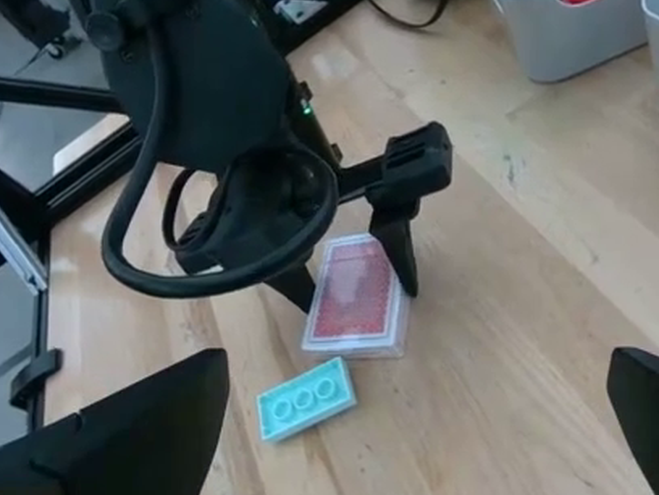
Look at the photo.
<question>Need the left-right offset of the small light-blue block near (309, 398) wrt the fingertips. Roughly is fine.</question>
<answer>left 5 centimeters</answer>
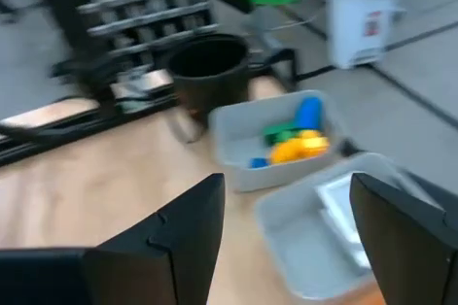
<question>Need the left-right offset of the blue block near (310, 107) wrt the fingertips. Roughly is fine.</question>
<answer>right 8 centimeters</answer>
